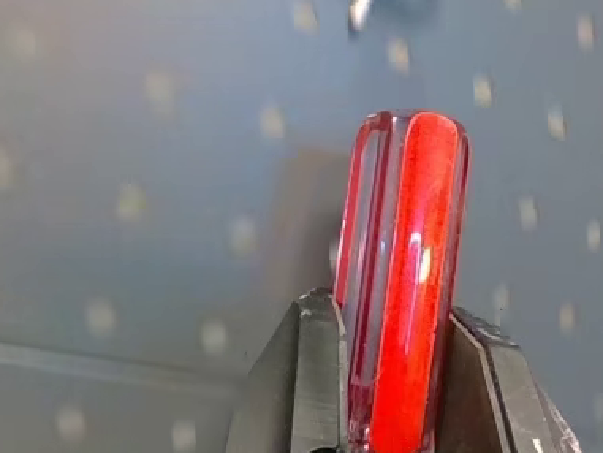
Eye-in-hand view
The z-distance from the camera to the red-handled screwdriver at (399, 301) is 0.106 m.
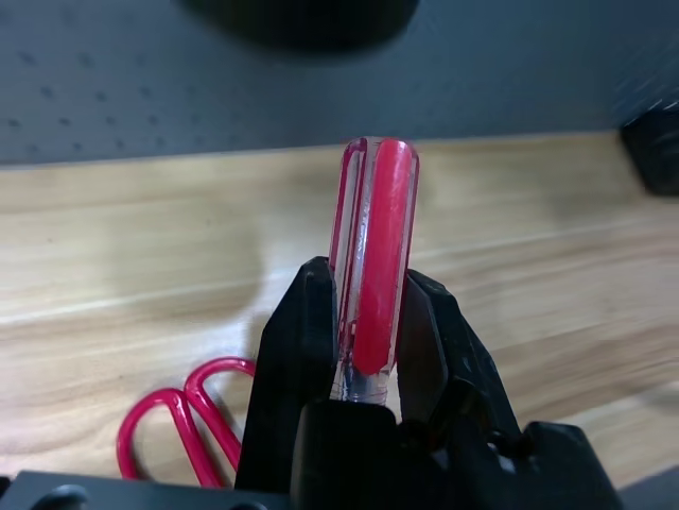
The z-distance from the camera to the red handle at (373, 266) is 0.105 m.
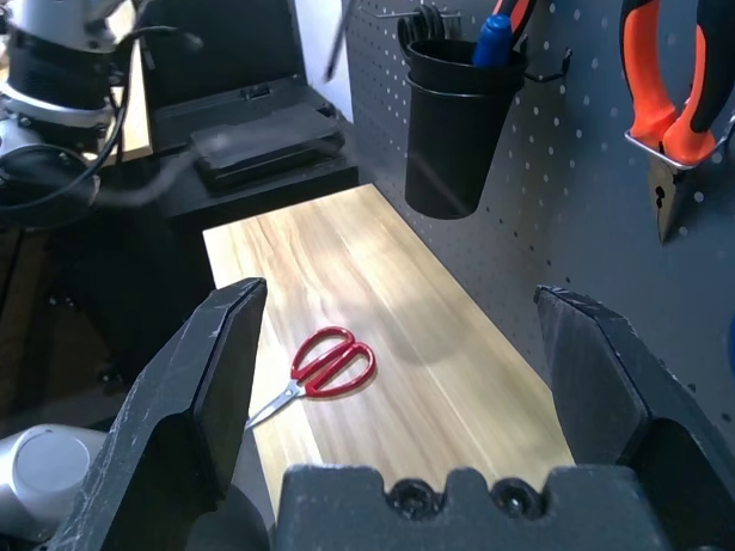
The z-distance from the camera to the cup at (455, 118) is 0.314 m.
